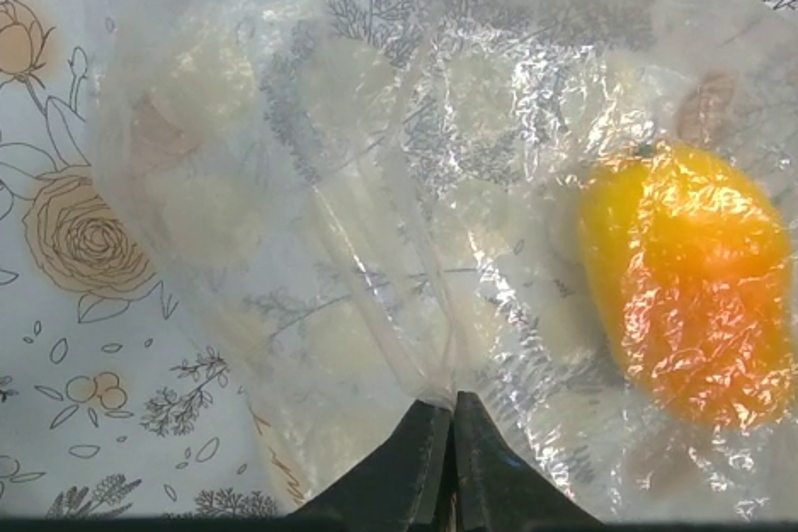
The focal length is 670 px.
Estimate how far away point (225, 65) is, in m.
0.190
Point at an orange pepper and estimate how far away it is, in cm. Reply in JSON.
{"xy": [684, 240], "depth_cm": 21.0}
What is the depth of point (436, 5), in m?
0.201
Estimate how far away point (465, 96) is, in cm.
21.1
